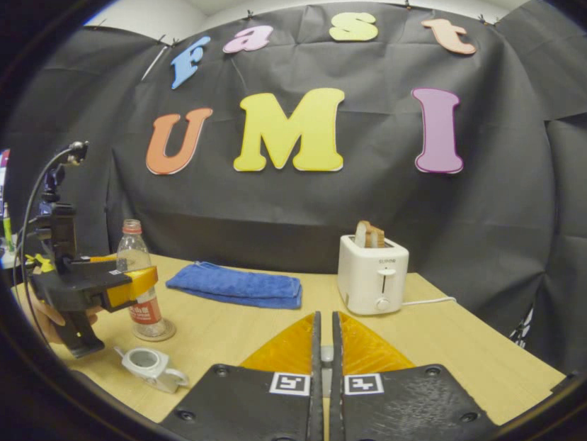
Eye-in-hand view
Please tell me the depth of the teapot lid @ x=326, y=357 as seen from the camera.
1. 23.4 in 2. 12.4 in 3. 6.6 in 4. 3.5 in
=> 4.
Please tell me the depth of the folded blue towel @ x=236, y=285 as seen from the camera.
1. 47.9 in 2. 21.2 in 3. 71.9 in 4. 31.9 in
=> 2.
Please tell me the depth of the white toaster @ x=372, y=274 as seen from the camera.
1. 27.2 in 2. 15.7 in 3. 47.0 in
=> 2.
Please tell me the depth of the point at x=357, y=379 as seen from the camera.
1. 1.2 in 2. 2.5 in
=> 2.
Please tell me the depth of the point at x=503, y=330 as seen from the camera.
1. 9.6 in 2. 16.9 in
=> 2.
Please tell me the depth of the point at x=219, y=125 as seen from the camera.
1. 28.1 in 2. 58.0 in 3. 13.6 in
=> 1.
